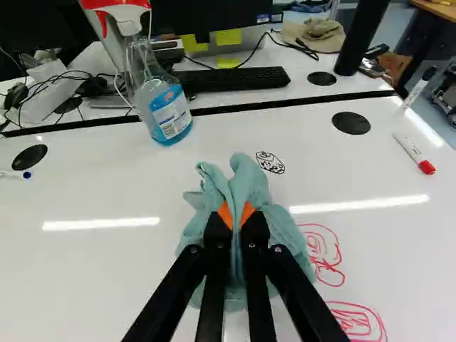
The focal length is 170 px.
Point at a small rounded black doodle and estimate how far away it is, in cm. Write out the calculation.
Location: (271, 162)
Edges: (255, 155), (284, 169)
Apparent size = √((284 - 255)² + (169 - 155)²) = 32 px
Actual size ≈ 7.2 cm
Depth = focal length · actual size / apparent size = 170 · 7.2 / 32 = 38.2 cm
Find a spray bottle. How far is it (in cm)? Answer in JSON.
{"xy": [169, 117], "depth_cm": 36.9}
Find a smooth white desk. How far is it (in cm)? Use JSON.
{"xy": [93, 277], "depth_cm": 25.9}
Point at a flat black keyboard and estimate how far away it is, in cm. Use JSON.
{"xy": [232, 80], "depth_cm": 52.1}
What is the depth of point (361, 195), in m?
0.31
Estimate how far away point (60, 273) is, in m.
0.26
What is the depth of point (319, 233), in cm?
27.9
